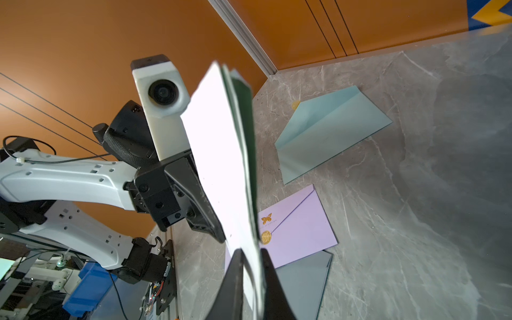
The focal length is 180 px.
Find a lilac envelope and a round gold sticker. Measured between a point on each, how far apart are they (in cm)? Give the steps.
Lilac envelope: at (297, 226), depth ≈ 31.4 cm
Round gold sticker: at (265, 236), depth ≈ 34.5 cm
Offset across the image ≈ 6.1 cm
Depth offset = 34.5 − 31.4 = 3.1 cm
Straight-line distance = √(offset across the image² + depth offset²) = √(6.1² + 3.1²) = 6.8 cm
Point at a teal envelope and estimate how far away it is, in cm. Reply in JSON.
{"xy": [333, 120], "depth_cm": 39.8}
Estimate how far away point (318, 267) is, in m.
0.261
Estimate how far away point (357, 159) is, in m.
0.312
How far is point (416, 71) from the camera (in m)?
0.325
